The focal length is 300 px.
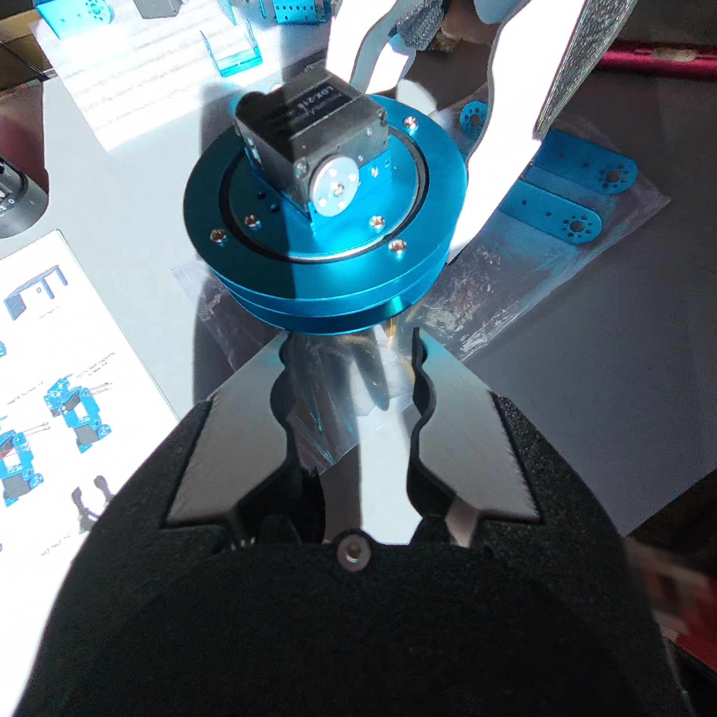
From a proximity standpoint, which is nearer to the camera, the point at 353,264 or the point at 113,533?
the point at 113,533

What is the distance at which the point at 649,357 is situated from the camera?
0.550 ft

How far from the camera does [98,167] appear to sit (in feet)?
0.840

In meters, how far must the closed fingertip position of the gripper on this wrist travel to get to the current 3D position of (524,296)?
0.111

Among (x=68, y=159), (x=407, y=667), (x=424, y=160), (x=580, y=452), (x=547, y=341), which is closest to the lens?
(x=407, y=667)

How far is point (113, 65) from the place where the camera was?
0.307 meters

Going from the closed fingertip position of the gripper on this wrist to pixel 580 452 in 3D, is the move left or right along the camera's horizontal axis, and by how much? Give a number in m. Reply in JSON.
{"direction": "right", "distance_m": 0.113}

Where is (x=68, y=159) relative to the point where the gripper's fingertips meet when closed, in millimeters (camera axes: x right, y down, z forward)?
(-253, -159, 110)

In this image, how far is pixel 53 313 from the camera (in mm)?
203

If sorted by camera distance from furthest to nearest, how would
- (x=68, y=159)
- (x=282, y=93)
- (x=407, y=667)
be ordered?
1. (x=68, y=159)
2. (x=282, y=93)
3. (x=407, y=667)

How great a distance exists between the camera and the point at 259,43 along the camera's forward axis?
306 mm

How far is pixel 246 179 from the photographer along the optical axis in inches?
5.06

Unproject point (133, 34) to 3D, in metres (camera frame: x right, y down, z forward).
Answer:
(-0.244, -0.351, 0.326)

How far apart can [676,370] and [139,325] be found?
12.60 inches

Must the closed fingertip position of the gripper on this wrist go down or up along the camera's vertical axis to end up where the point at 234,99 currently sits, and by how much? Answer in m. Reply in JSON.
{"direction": "up", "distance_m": 0.225}

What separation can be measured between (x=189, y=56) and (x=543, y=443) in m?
0.455

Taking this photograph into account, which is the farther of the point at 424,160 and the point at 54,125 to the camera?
the point at 54,125

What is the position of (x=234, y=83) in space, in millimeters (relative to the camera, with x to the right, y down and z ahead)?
(-118, -261, 285)

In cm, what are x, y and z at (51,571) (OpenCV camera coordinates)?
(-14.9, 10.3, 14.6)

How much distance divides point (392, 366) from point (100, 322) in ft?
0.636

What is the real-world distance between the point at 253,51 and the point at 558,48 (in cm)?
31.2

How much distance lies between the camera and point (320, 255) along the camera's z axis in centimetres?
11.3

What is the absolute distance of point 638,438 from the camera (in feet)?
0.504

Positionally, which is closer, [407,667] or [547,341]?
[407,667]

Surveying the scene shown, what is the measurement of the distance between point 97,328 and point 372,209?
0.645 ft

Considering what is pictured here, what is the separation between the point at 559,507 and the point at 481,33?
215mm

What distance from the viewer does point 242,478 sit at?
0.068 meters
